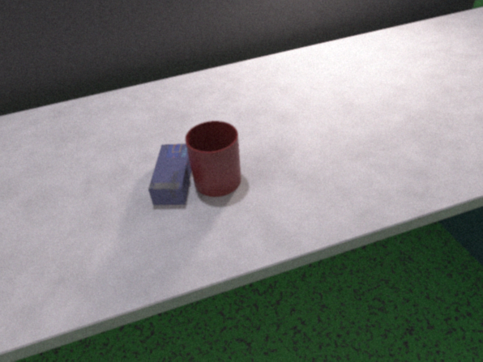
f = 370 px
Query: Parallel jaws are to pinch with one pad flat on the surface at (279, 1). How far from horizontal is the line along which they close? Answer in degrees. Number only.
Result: 0
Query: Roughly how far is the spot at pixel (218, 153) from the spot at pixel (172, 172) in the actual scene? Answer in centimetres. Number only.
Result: 10.8
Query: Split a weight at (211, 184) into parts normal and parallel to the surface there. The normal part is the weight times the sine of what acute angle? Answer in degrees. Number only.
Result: 1
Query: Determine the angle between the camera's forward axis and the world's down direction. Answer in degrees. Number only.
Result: 46
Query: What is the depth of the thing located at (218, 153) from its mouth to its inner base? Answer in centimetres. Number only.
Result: 9.5
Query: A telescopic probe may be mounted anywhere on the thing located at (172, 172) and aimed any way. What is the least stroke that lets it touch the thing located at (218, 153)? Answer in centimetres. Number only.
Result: 0.8
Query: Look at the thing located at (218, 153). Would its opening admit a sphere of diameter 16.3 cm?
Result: No.
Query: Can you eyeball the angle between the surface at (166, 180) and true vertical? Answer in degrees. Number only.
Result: 90
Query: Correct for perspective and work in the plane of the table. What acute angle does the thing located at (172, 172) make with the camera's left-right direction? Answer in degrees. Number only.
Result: 88
